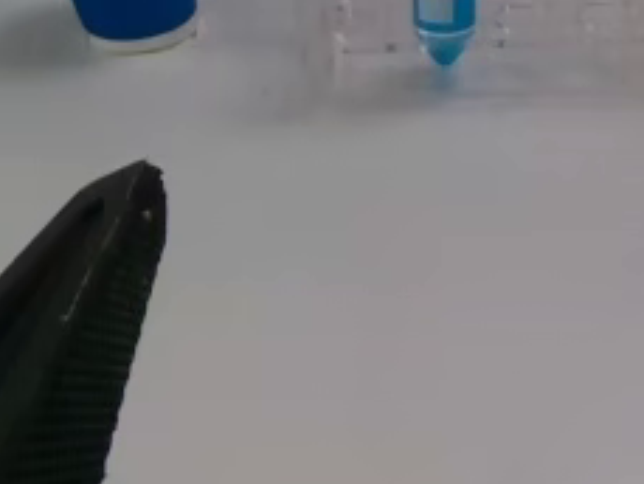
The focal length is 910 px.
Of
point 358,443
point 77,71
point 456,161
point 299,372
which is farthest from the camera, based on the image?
point 77,71

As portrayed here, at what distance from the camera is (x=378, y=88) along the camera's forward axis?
423mm

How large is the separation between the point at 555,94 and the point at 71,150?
217mm

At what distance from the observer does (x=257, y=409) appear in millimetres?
291

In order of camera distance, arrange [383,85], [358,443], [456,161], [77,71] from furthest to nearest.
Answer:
[77,71] → [383,85] → [456,161] → [358,443]

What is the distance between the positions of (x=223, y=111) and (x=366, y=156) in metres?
0.08

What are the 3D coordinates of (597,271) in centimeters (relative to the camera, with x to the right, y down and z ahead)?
(10.0, 1.1, 32.0)

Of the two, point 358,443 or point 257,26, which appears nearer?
point 358,443

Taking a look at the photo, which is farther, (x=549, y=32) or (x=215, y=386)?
(x=549, y=32)

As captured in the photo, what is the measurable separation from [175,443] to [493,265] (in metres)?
0.13

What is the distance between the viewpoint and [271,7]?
1.634ft

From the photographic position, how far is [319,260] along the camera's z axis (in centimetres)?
34.0

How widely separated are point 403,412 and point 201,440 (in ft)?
0.21

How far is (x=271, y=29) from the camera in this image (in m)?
0.48

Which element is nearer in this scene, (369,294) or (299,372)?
(299,372)

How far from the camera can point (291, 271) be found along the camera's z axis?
0.34 metres

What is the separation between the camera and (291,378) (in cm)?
30.0

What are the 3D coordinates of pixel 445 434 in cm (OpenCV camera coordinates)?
(3.8, 5.9, 27.6)

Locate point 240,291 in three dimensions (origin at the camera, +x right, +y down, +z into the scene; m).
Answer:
(-0.028, 0.018, 0.333)

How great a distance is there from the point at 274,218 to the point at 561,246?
11.2 cm

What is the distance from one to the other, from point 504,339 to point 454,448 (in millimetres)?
47

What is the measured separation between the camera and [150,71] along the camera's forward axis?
0.46 meters

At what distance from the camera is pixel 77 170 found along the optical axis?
402 millimetres
